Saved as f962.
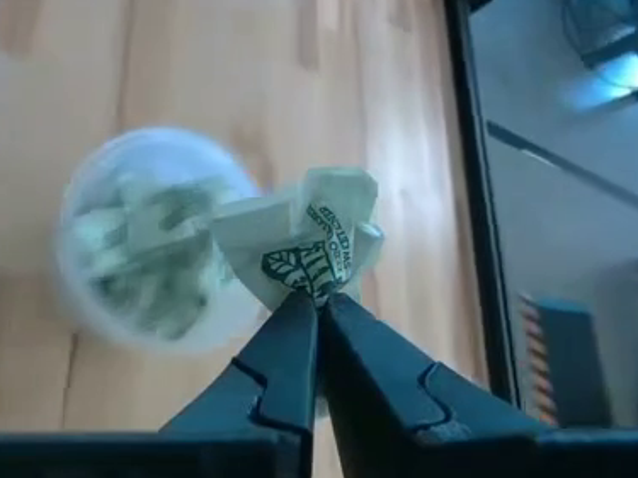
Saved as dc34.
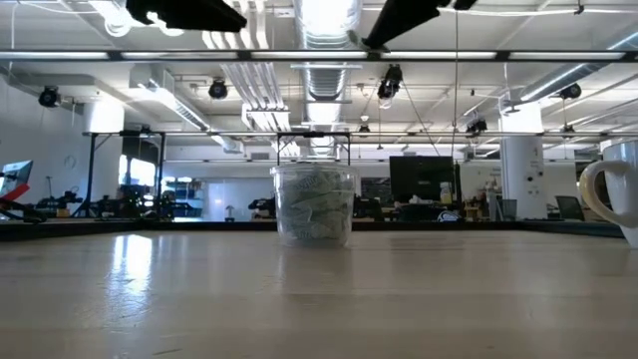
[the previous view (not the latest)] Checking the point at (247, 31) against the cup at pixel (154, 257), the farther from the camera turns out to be the point at (247, 31).
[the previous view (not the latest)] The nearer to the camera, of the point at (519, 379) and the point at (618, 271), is the point at (519, 379).
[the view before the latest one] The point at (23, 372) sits 27.0 cm from the camera.
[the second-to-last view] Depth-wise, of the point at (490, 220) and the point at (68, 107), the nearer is the point at (68, 107).
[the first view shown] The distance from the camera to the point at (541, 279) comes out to 226.3 cm.
